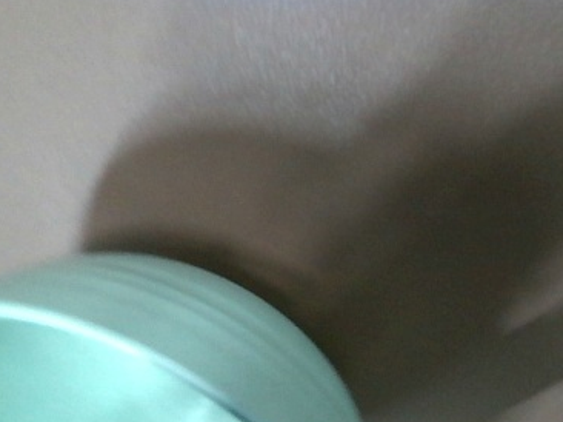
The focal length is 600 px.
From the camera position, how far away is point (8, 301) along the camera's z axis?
0.117 meters

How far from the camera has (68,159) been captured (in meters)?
0.174

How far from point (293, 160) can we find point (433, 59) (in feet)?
0.138

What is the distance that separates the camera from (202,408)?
19.6 centimetres

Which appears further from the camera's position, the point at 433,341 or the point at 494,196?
the point at 433,341

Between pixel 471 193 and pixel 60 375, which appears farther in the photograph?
pixel 60 375

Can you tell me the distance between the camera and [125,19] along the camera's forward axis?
0.146 m

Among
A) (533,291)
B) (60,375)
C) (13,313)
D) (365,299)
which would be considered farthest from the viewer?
(60,375)

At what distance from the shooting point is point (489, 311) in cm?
14.5

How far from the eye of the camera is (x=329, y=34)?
129 millimetres

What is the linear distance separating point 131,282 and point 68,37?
65 millimetres

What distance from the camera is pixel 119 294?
0.409ft

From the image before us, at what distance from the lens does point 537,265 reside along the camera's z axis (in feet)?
0.439

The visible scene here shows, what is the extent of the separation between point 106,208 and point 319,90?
76 mm

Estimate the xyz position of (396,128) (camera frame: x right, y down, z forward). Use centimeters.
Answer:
(2.6, -1.8, 13.2)

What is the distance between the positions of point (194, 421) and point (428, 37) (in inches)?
5.63

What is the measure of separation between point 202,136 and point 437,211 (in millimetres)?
61

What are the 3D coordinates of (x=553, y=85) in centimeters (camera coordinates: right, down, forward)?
(5.5, -2.5, 11.5)

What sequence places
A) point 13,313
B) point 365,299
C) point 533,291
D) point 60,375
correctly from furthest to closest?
1. point 60,375
2. point 365,299
3. point 533,291
4. point 13,313

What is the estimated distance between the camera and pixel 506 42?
0.115 m

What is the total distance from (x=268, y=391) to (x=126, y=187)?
7.8 centimetres

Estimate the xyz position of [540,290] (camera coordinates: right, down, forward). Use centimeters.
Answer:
(6.2, 1.9, 13.6)
